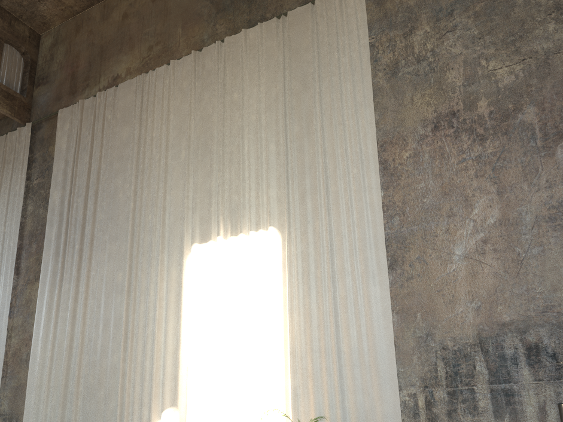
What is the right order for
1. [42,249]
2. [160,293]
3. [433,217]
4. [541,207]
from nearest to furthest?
1. [541,207]
2. [433,217]
3. [160,293]
4. [42,249]

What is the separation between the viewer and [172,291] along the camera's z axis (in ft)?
30.9

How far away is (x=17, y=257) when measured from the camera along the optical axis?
40.3 feet

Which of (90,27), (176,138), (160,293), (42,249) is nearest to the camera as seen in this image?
(160,293)

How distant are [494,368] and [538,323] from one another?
31.1 inches

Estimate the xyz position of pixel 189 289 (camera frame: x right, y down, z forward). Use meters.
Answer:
(-1.65, 1.39, 9.34)

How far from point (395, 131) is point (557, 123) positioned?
230 cm

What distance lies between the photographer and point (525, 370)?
6.38 metres

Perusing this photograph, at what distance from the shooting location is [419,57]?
8804mm

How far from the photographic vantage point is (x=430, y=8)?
903cm

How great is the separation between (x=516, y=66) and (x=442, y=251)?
116 inches

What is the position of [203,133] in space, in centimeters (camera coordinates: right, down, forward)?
(-150, -147, 1042)

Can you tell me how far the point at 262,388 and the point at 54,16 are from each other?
11.5 metres

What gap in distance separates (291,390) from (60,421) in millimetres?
5016

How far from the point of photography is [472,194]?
755 cm

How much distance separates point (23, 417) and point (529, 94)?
36.0 feet

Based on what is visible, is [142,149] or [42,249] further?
[42,249]

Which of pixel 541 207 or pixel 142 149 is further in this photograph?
pixel 142 149

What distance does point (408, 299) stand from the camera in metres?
7.44

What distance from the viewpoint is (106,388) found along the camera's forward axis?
943 centimetres

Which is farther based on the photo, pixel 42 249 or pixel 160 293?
pixel 42 249

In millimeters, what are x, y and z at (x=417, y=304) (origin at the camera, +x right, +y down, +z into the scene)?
(1935, 1327, 7354)

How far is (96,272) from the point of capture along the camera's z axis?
34.8 ft
